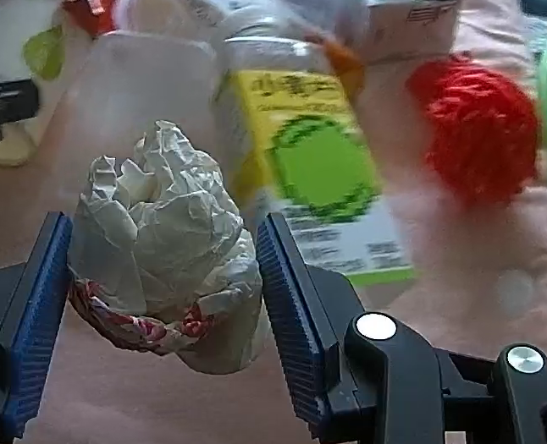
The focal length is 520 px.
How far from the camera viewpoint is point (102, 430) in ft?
0.603

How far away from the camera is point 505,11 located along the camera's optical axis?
12.99 inches

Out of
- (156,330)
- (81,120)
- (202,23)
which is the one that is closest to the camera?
(156,330)

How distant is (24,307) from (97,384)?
4.91 inches

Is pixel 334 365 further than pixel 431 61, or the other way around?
pixel 431 61

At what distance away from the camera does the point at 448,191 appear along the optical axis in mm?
248

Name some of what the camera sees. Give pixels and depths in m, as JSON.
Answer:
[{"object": "white cup", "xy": [13, 57], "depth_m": 0.224}, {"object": "crumpled white tissue wad", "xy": [161, 234], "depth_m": 0.111}]

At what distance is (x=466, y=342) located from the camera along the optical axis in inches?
8.13

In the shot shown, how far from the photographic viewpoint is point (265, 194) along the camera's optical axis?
18.2 centimetres

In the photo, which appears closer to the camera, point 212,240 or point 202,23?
point 212,240

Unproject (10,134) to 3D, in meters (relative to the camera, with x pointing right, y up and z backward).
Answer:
(-0.129, 0.040, -0.232)

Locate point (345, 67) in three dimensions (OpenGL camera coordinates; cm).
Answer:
(4.0, 8.1, -27.2)

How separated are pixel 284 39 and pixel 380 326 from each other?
184mm

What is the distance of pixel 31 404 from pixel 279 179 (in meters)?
0.126

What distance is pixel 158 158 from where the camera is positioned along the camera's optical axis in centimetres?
12.5

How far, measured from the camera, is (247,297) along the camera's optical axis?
0.116m

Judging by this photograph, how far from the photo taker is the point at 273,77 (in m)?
0.213
